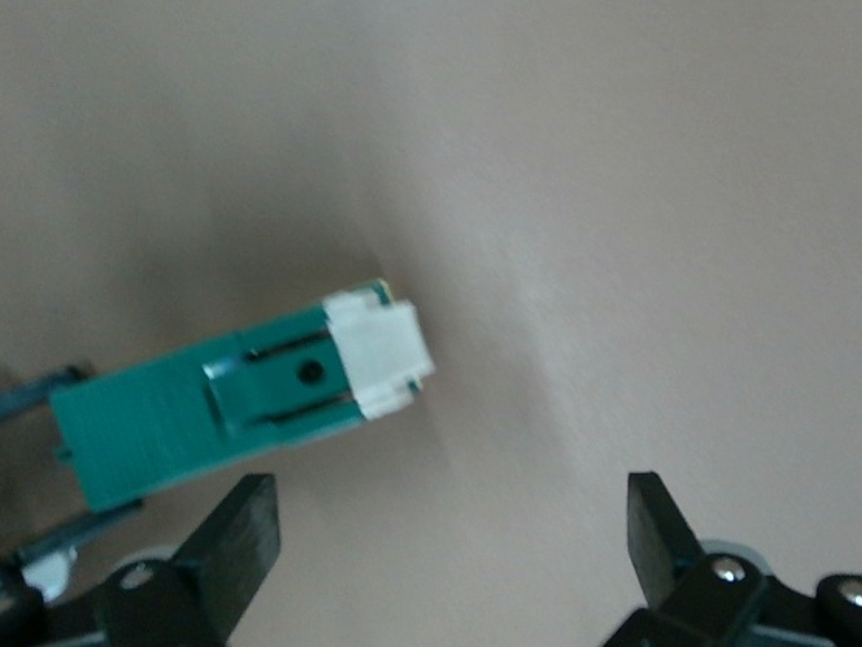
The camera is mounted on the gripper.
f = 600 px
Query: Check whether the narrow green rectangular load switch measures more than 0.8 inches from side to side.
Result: Yes
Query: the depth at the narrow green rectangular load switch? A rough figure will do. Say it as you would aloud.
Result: Eight inches
